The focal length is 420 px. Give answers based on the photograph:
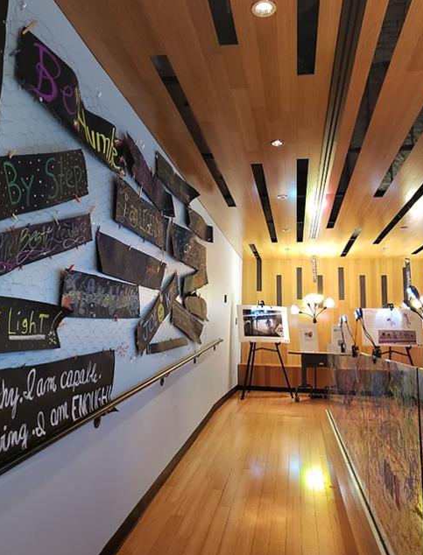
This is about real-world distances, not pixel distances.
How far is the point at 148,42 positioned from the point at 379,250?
6775mm

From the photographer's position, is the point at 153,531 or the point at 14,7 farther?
the point at 153,531

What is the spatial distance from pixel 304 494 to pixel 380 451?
156cm

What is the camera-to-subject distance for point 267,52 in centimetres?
218

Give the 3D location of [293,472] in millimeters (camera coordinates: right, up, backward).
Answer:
(754, -1787, -3824)

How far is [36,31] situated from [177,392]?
309 centimetres

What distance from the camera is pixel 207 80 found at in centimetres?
246

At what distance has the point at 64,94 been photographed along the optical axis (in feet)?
6.10

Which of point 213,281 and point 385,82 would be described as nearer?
point 385,82

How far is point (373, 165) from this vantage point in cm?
372

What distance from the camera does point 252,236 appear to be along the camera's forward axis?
22.3ft

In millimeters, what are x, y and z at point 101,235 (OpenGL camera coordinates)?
(-598, 230, -2257)

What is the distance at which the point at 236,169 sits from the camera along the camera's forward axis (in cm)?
385

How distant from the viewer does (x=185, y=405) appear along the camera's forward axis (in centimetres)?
423

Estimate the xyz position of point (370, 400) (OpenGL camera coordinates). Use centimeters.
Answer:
(93, -72, -246)

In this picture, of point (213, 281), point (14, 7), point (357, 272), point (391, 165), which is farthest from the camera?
point (357, 272)

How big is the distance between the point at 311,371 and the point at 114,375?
6388 mm

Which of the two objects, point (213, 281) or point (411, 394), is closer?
point (411, 394)

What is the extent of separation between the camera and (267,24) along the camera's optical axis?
1.97 meters

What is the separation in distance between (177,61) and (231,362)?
6.05 metres

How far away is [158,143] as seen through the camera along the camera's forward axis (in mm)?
3342

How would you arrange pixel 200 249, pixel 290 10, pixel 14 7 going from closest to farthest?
1. pixel 14 7
2. pixel 290 10
3. pixel 200 249

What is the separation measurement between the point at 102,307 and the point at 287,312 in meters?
6.95
